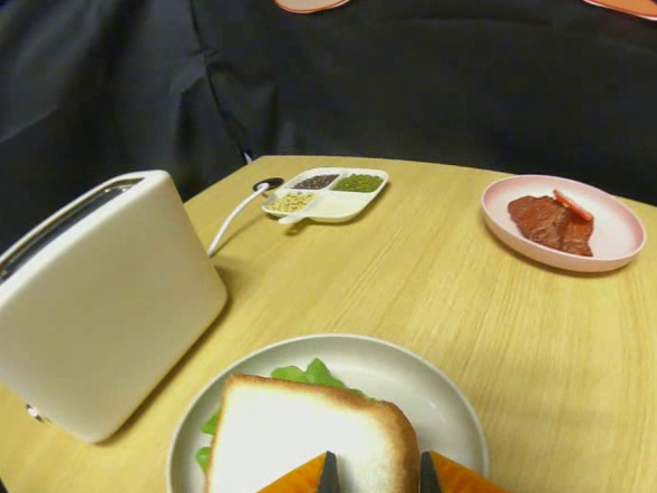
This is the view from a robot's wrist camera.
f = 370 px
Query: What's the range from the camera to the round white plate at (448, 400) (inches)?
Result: roughly 7.6 in
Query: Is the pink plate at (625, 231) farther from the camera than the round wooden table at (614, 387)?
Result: yes
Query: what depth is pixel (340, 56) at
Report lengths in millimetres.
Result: roughly 712 mm
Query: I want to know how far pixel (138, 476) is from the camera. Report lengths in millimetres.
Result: roughly 197 mm
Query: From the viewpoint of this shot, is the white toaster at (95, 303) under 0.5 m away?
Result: yes
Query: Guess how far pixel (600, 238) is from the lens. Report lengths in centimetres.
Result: roughly 32.8 cm
